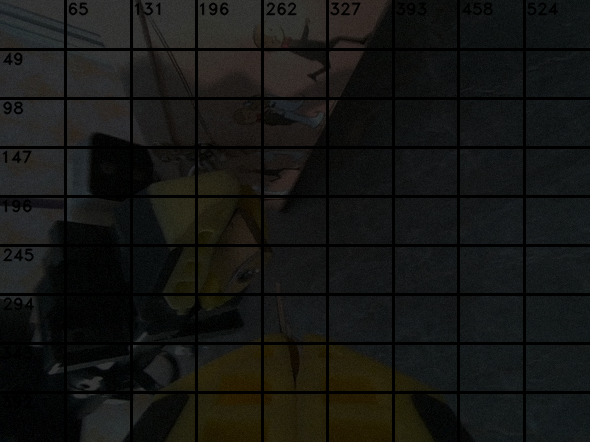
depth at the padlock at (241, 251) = 15.1 centimeters
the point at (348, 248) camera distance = 21.7 centimeters
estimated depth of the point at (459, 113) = 15.9 centimeters
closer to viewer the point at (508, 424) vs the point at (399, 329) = The point at (508, 424)
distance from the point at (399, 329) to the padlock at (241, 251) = 8.5 centimeters
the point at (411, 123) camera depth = 18.4 centimeters
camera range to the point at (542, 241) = 12.2 centimeters
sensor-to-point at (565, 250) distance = 11.6 centimeters
